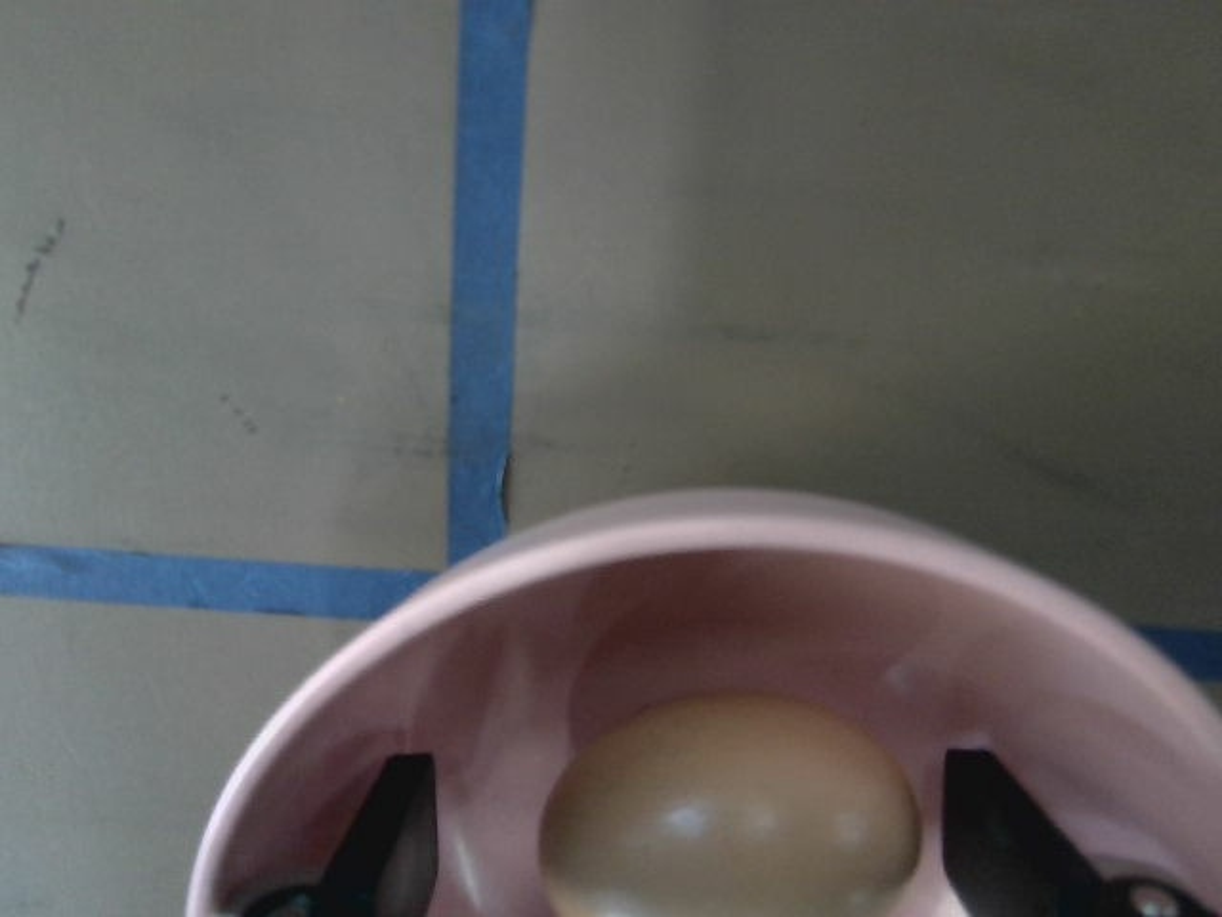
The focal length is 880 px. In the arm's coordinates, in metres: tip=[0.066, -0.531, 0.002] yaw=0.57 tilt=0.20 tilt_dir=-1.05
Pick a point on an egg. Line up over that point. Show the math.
Egg: pixel (722, 803)
Where the gripper would land: (683, 770)
Gap right in the picture ≈ 0.004 m
Gap up in the picture ≈ 0.020 m, ignoring height (the point only appears below the landing spot because of the viewpoint)
Picture right, in the arm's axes = (cos(yaw), sin(yaw)) = (cos(0.57), sin(0.57)) = (0.842, 0.540)
Picture up, in the arm's axes = (-sin(yaw), cos(yaw)) = (-0.540, 0.842)
Move = gap right × picture right + gap up × picture up = 0.004 × (0.842, 0.540) + 0.020 × (-0.540, 0.842) = (-0.007, 0.019) m
Goal = tip + move = (0.066, -0.531) + (-0.007, 0.019) = (0.059, -0.512) m
Length of the move = √((-0.007)² + 0.019²) = 0.02025 m
Lined up already (within 0.02 m)? 0.02025 ≥ 0.02, so no
